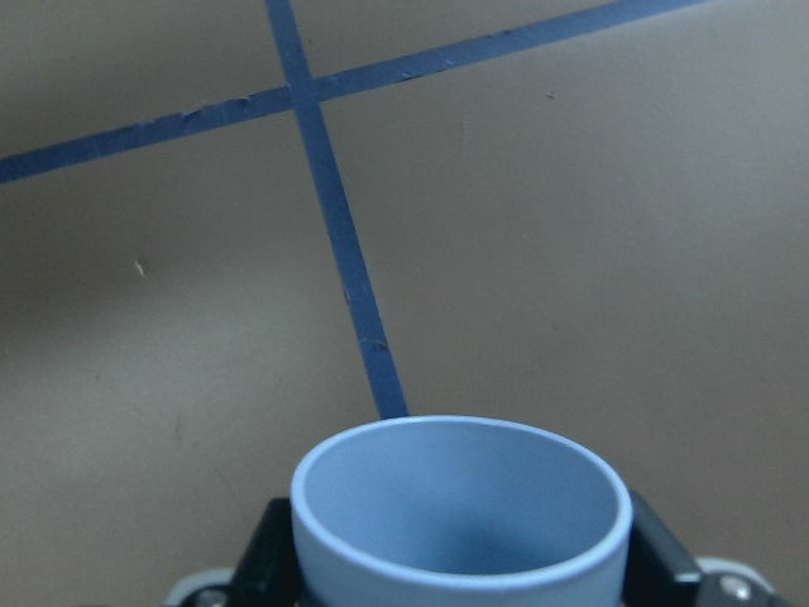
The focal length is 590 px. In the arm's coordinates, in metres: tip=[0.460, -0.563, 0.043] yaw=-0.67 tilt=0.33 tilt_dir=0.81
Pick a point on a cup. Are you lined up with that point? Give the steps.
Cup: at (434, 511)
Where the gripper would land: (450, 516)
Error right in the picture ≈ -0.004 m
Error up in the picture ≈ 0.002 m
Picture right, in the arm's axes = (cos(yaw), sin(yaw)) = (cos(-0.67), sin(-0.67)) = (0.784, -0.621)
Picture up, in the arm's axes = (-sin(yaw), cos(yaw)) = (0.621, 0.784)
Move = error right · picture right + error up · picture up = -0.004 · (0.784, -0.621) + 0.002 · (0.621, 0.784) = (-0.002, 0.004) m
Goal = tip + move = (0.460, -0.563) + (-0.002, 0.004) = (0.458, -0.559) m
Length of the move = √((-0.002)² + 0.004²) = 0.004 m
Lined up (within 0.02 m)? 0.004 < 0.02, so yes
